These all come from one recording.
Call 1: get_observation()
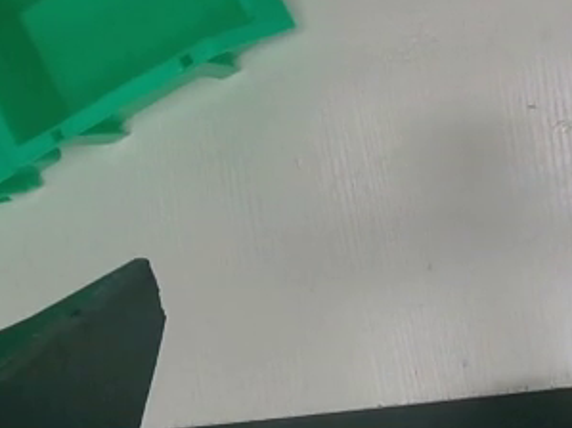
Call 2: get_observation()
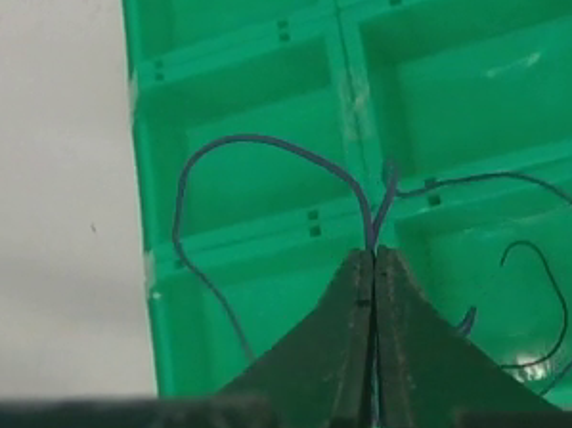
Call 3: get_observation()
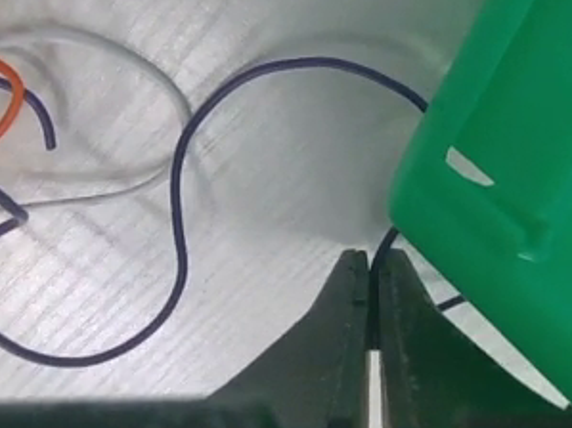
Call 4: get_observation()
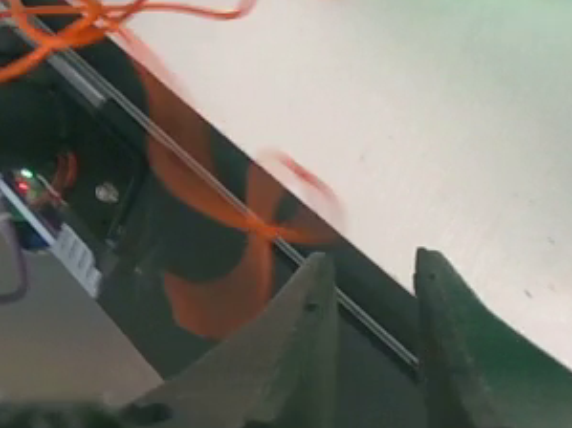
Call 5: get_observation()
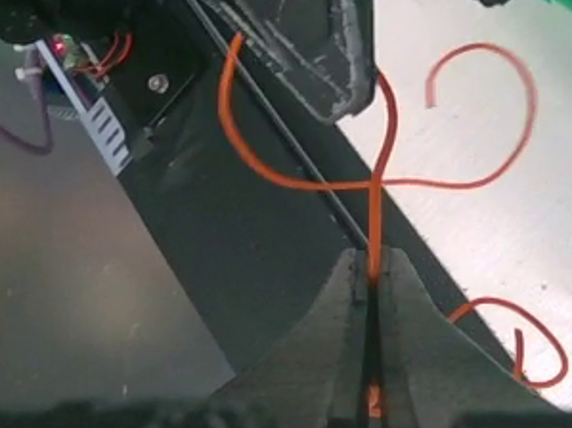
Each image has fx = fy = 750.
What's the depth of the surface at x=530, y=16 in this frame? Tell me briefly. Depth: 39.8 cm.
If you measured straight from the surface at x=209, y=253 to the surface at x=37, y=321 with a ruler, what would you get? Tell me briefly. ~18.2 cm
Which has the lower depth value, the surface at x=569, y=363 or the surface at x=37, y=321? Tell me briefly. The surface at x=569, y=363 is closer.
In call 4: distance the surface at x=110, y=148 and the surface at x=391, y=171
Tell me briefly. ~22.3 cm
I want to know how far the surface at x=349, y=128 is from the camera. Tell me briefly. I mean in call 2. The depth is 42.9 cm.
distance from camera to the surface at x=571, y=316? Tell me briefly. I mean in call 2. 43.3 cm or so.
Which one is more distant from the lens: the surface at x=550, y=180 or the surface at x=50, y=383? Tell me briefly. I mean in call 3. That's the surface at x=50, y=383.
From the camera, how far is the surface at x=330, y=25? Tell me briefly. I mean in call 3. Roughly 14.0 cm.
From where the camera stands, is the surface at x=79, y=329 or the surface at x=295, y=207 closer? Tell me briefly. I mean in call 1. I'd say the surface at x=79, y=329.
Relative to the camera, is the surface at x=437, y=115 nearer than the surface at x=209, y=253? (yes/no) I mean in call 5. yes
